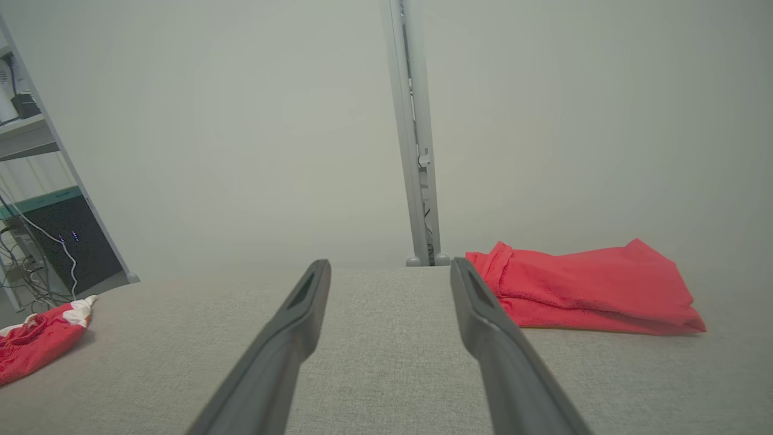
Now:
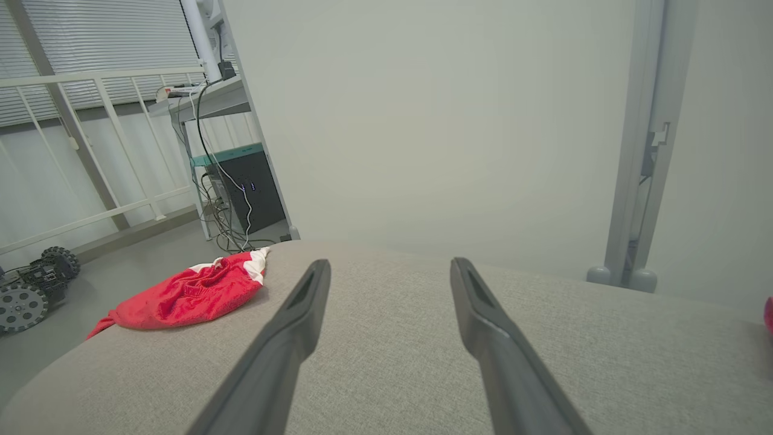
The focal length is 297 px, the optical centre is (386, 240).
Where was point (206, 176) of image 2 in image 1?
[7, 232]
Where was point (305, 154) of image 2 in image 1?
[135, 193]
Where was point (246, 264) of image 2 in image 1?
[66, 314]
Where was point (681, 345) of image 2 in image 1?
[417, 291]
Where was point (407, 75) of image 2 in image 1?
[231, 115]
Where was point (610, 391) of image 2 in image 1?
[366, 327]
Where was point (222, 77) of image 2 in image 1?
[19, 115]
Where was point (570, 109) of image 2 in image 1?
[365, 142]
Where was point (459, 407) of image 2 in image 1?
hidden
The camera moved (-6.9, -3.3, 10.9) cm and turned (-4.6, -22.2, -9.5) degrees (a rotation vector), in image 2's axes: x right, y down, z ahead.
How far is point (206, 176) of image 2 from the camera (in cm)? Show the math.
Match in image 1: (7, 232)
Lens distortion: too large to triangulate
Estimated depth: about 158.2 cm
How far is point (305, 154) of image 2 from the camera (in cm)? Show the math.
Match in image 1: (135, 193)
Lens distortion: small
Without the rotation = (135, 193) rotated by (4.6, 22.2, 9.5) degrees = (297, 154)
Disparity in x = 297 - 305 = -8 px, too small to triangulate
Estimated depth: about 89.9 cm
